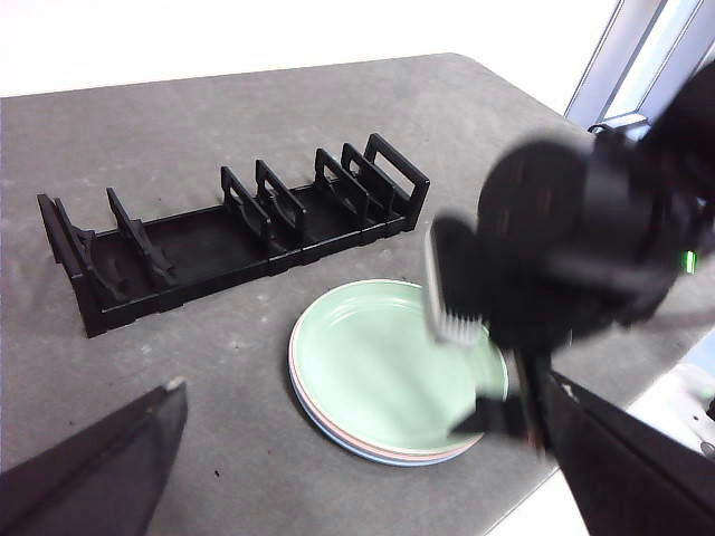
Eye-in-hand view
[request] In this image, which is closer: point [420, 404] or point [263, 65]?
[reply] point [420, 404]
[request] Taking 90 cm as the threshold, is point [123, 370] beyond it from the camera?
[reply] no
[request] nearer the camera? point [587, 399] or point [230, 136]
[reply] point [587, 399]
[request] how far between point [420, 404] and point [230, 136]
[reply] about 49.0 cm
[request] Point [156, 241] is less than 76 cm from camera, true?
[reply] yes
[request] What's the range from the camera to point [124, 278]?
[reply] about 50.6 cm
